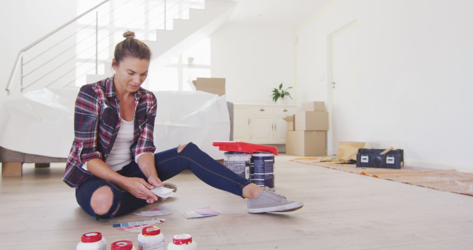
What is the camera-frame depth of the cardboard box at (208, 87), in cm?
333.8
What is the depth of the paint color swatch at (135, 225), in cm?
114.1
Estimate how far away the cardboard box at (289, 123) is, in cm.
521.5
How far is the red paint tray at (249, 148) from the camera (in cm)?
184.2
